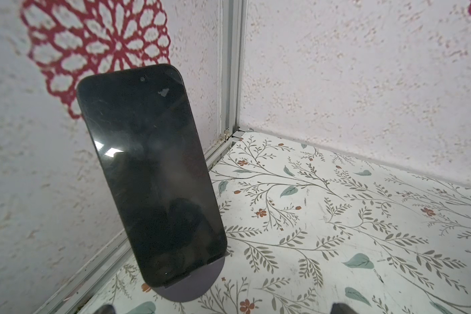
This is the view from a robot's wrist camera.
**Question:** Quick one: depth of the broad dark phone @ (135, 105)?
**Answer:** 15.6 cm.

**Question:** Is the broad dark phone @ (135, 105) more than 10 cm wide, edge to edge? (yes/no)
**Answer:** No.

